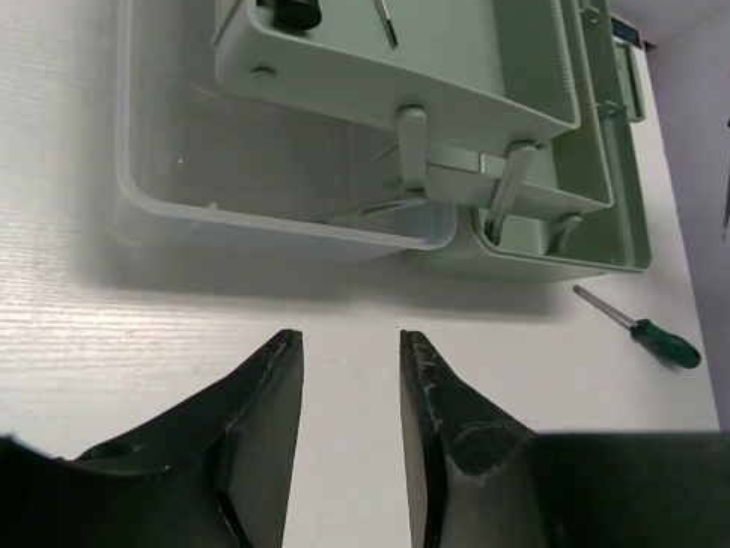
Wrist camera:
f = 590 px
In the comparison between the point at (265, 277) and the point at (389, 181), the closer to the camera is the point at (389, 181).
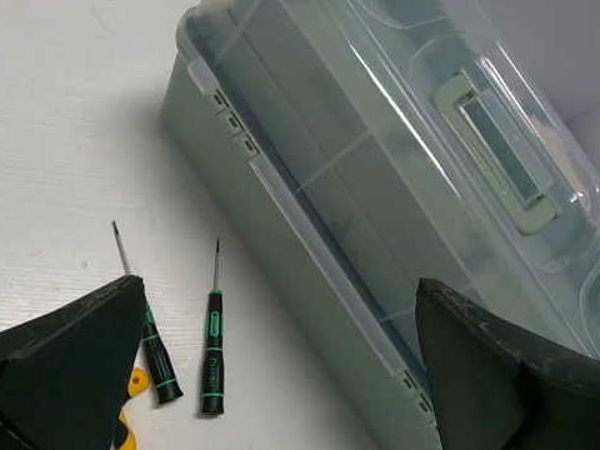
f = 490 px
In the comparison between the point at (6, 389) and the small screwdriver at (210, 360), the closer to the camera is the point at (6, 389).
